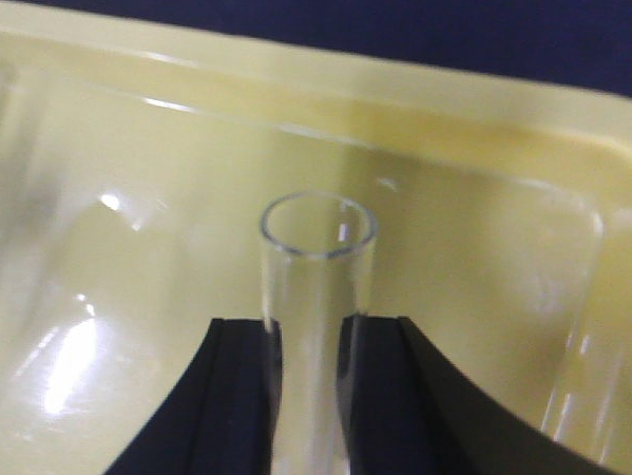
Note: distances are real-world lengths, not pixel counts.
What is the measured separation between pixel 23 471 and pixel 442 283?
210mm

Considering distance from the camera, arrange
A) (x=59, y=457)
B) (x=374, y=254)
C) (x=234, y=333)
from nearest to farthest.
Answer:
(x=234, y=333)
(x=374, y=254)
(x=59, y=457)

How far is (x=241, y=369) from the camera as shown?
0.094 meters

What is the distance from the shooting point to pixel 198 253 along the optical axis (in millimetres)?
219

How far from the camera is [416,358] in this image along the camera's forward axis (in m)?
0.096

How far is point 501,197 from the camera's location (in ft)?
0.585

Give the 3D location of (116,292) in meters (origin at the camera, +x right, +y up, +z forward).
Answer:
(-0.089, -0.025, 0.233)

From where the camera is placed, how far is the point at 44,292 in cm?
24.7

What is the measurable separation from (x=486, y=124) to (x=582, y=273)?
0.188 feet

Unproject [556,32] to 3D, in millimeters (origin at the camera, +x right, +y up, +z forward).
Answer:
(81, 69, 175)

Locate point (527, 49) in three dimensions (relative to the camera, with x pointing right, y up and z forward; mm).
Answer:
(71, 64, 177)

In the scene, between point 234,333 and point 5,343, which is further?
point 5,343

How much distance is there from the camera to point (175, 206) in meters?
0.224

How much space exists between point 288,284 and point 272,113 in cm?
10.8

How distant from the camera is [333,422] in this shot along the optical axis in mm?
110

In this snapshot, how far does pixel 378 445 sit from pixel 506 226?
11.6cm

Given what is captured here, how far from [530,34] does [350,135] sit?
69 millimetres

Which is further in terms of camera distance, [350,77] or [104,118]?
[104,118]

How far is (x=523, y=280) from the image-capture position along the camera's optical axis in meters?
0.175

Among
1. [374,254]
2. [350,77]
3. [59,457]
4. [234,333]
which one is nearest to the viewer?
[234,333]

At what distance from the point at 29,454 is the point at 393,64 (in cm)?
23.4

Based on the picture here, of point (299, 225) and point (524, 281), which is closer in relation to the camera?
point (524, 281)

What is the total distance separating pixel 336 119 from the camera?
189 millimetres
